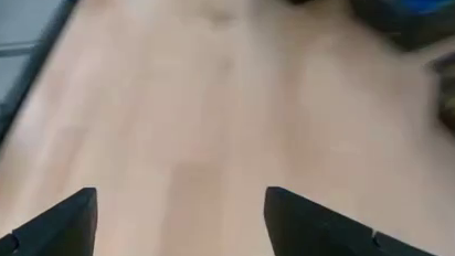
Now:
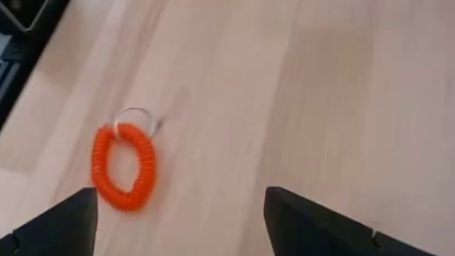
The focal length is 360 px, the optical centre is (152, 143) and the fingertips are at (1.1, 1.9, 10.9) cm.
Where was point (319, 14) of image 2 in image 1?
[189, 154]
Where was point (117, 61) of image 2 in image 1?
[44, 194]
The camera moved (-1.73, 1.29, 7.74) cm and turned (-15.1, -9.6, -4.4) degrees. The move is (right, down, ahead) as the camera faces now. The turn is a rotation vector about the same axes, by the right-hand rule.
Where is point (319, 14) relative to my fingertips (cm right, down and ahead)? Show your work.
Same point in image 1: (189, 154)
Lens distortion: small
Without the rotation = (189, 154) rotated by (15.1, 9.6, 4.4) degrees = (257, 62)
Parallax in x = 257 − 319 = -62 px
Pixels from centre = 257 − 152 = 105 px
Depth = (focal length × move right − pixels from centre × move ahead) ÷ parallax = (360 × (-1.73) − 105 × 7.74) ÷ (-62) = (-622.8 − 812.7) ÷ (-62) = -1435.5 ÷ (-62) = 23.2 cm
Right of the camera = (x − centre x) × depth ÷ focal length = (319 − 152) × 23.2 ÷ 360 = 10.8 cm
Down from the camera = (y − centre y) × depth ÷ focal length = (14 − 143) × 23.2 ÷ 360 = -8.3 cm
Offset = (right, down, depth) − fingertips = (10.8, -8.3, 23.2) − (1.1, 1.9, 10.9) = (9.7, -10.2, 12.3) cm
Is that point where the fingertips would close? no
